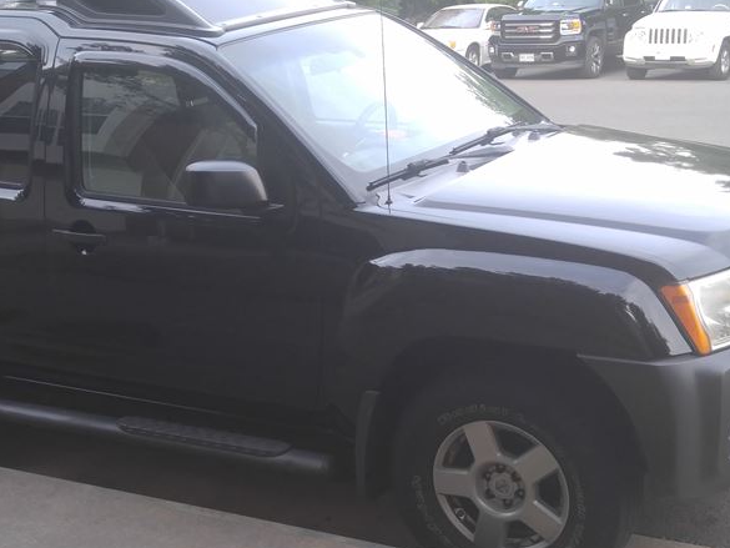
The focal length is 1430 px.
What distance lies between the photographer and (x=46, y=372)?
574 cm

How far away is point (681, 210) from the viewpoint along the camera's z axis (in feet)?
15.7

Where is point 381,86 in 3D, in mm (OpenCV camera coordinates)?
(61, -724, 5559)

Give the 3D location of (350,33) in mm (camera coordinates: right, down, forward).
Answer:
(-61, -959, 5721)

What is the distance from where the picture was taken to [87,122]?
545 centimetres

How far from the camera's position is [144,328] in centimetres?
540

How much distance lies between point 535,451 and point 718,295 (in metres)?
0.76

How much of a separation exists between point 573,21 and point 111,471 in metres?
5.70

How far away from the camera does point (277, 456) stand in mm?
5168

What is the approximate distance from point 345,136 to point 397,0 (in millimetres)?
745

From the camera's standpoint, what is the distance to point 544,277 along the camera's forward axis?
14.8ft

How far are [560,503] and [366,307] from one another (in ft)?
3.01

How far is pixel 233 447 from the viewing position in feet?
17.2

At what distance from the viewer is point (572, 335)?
448cm

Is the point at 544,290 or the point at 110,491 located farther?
the point at 110,491

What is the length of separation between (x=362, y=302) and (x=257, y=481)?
1.56m

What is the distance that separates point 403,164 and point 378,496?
50.5 inches

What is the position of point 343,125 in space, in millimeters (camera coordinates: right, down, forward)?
(-79, -544, 5249)

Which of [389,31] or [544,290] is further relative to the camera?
[389,31]

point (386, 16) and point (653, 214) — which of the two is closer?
point (653, 214)

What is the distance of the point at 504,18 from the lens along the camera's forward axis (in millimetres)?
7893
